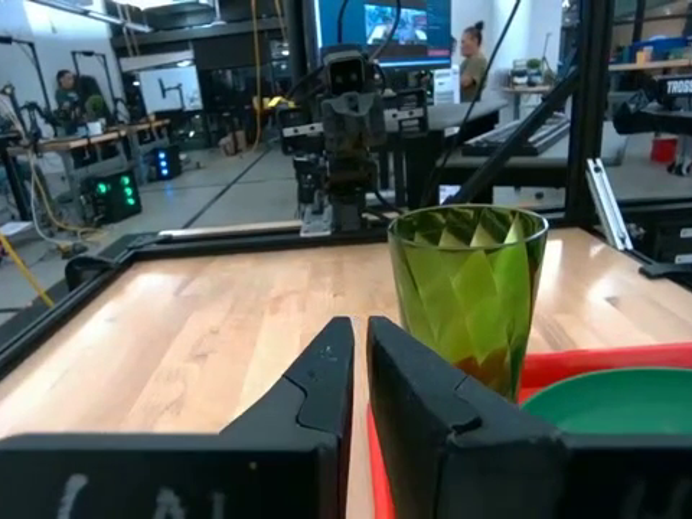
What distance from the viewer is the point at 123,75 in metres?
4.939

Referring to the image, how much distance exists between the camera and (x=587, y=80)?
0.679 metres

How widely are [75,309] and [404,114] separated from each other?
1.603 ft

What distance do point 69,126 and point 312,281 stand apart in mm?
4444

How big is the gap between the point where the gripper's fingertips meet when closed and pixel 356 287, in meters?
0.485

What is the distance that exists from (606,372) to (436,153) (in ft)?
2.430

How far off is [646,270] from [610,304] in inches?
4.07

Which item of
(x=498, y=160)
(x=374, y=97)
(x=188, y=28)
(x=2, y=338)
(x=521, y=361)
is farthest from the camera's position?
(x=188, y=28)

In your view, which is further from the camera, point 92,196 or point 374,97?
point 92,196

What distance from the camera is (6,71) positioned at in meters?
4.248

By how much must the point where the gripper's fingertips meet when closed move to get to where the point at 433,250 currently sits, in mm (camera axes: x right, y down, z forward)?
(43, -25, 140)

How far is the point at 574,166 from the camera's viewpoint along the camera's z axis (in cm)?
72.2

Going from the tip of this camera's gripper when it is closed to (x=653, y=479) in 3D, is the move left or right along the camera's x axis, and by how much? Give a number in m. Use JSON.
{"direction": "right", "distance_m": 0.020}

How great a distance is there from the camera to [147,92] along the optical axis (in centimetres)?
490.9

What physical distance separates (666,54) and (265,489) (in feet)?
16.004

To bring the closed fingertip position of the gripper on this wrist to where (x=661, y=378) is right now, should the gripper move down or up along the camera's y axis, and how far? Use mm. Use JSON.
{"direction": "down", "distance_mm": 60}

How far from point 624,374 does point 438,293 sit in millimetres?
165

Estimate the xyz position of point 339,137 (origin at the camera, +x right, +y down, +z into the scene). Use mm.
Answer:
(-9, -139, 537)

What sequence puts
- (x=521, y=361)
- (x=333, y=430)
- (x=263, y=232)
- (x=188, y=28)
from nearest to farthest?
1. (x=333, y=430)
2. (x=521, y=361)
3. (x=263, y=232)
4. (x=188, y=28)

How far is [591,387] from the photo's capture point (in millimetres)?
321

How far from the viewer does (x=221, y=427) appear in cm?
36.1

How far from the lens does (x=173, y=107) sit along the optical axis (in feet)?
16.389

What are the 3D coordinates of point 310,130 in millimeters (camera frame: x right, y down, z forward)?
(-44, -156, 564)

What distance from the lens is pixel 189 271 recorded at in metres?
0.699

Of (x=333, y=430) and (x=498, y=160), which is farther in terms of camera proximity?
(x=498, y=160)

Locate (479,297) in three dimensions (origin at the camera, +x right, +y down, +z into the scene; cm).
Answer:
(7.0, 2.0, 25.3)

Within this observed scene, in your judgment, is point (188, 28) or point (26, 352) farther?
point (188, 28)
